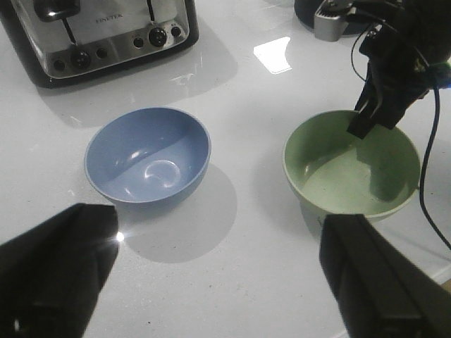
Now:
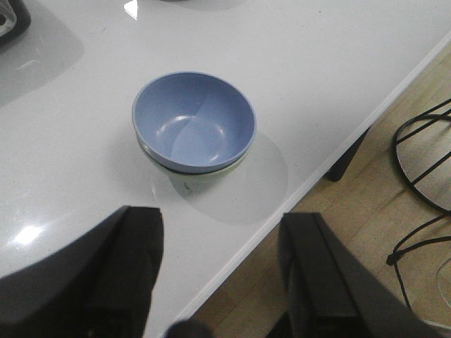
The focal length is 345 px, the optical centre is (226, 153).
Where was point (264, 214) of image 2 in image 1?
hidden
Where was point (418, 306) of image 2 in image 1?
out of view
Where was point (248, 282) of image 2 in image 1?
out of view
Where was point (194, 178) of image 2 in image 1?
hidden
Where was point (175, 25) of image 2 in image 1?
[329, 64]
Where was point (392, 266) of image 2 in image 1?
out of view
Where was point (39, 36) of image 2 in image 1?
[200, 54]
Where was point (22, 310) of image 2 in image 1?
on the gripper
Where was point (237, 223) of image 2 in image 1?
hidden
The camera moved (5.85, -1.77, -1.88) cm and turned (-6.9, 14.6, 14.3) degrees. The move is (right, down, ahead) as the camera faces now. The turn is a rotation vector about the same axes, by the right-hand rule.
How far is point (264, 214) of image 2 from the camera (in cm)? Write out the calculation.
Same point in image 1: hidden, so can't triangulate
Depth ≈ 39.5 cm
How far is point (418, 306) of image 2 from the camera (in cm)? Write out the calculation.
Same point in image 1: out of view, so can't triangulate
Depth ≈ 111.0 cm
